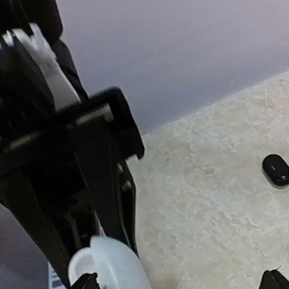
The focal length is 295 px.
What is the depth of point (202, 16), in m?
0.588
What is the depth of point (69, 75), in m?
0.210
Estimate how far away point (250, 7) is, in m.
0.598
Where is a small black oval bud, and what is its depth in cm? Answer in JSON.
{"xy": [277, 170], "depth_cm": 47.6}
